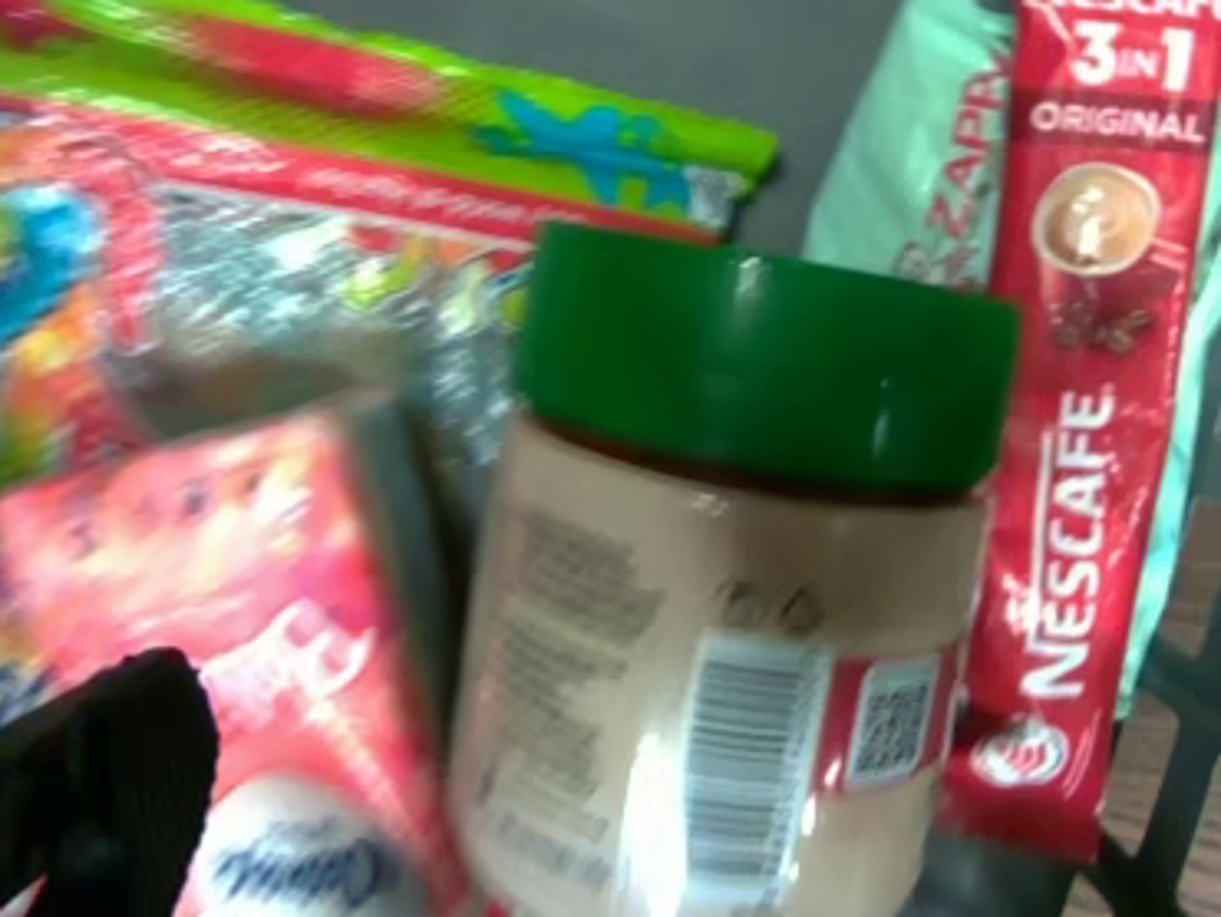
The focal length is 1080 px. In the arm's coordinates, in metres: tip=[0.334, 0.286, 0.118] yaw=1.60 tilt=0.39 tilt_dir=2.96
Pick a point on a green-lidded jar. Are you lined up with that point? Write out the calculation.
Green-lidded jar: at (734, 526)
Going straight down, the gripper lands at: (723, 615)
Error right in the picture ~ 0.001 m
Error up in the picture ~ 0.010 m
Picture right, in the arm's axes = (cos(yaw), sin(yaw)) = (cos(1.60), sin(1.60)) = (-0.029, 1.000)
Picture up, in the arm's axes = (-sin(yaw), cos(yaw)) = (-1.000, -0.029)
Move = error right * picture right + error up * picture up = 0.001 * (-0.029, 1.000) + 0.010 * (-1.000, -0.029) = (-0.010, 0.001) m
Goal = tip + move = (0.334, 0.286) + (-0.010, 0.001) = (0.324, 0.287) m
Distance to move = sqrt((-0.010)**2 + 0.001**2) = 0.010 m
Lined up (within 0.02 m)? 0.010 < 0.02, so yes
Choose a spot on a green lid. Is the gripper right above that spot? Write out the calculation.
Green lid: at (763, 367)
Going straight down, the gripper lands at: (723, 615)
Error right in the picture ~ 0.004 m
Error up in the picture ~ 0.027 m
Picture right, in the arm's axes = (cos(yaw), sin(yaw)) = (cos(1.60), sin(1.60)) = (-0.029, 1.000)
Picture up, in the arm's axes = (-sin(yaw), cos(yaw)) = (-1.000, -0.029)
Move = error right * picture right + error up * picture up = 0.004 * (-0.029, 1.000) + 0.027 * (-1.000, -0.029) = (-0.027, 0.003) m
Goal = tip + move = (0.334, 0.286) + (-0.027, 0.003) = (0.307, 0.289) m
Distance to move = sqrt((-0.027)**2 + 0.003**2) = 0.027 m
Lined up (within 0.02 m)? 0.027 >= 0.02, so no
